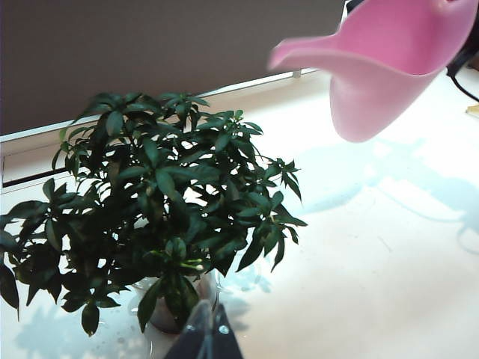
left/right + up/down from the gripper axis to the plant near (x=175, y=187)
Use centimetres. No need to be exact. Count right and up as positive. (-4, -3)
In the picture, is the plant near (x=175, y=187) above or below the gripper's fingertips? above
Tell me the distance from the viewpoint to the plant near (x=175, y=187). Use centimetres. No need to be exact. 22
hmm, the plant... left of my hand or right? left
